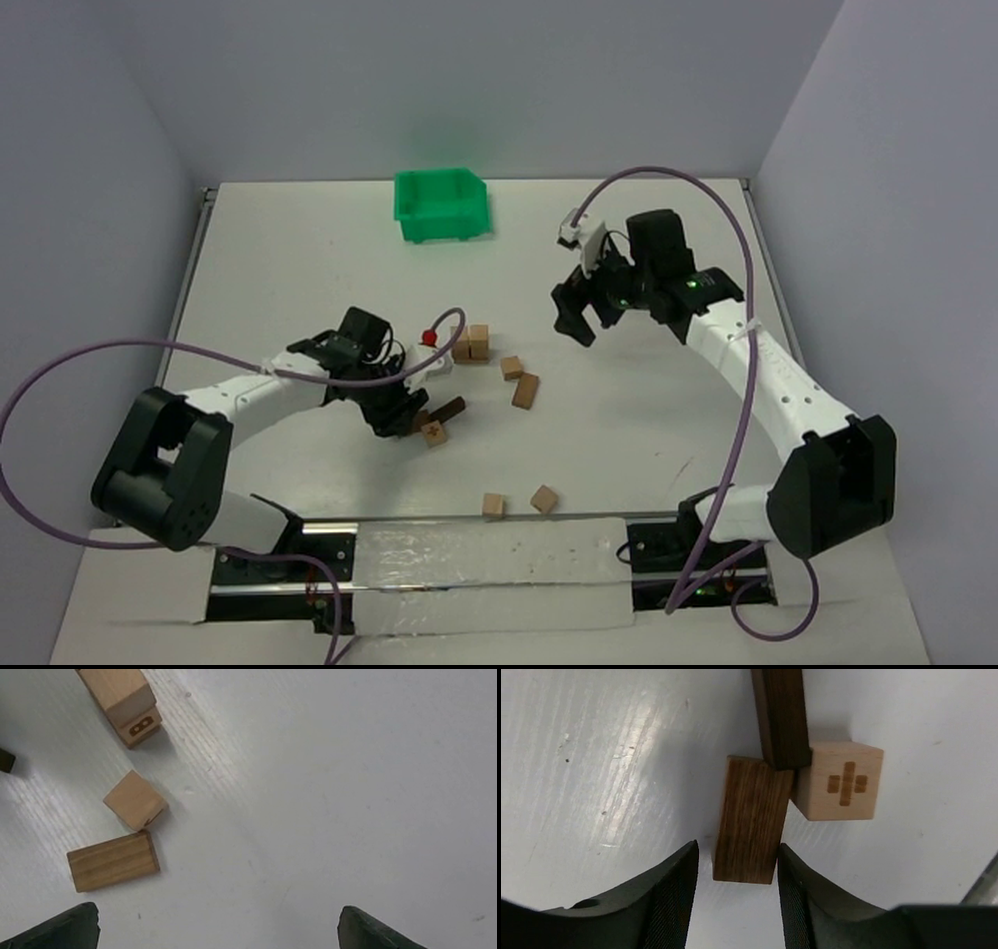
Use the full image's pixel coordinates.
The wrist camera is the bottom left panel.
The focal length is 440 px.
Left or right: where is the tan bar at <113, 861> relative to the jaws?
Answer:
The tan bar at <113, 861>? left.
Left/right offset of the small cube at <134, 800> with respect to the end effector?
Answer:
62 millimetres to the left, more or less.
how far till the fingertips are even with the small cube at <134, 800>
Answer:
139 millimetres forward.
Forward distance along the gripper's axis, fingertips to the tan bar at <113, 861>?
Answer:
117 millimetres in the pointing direction.
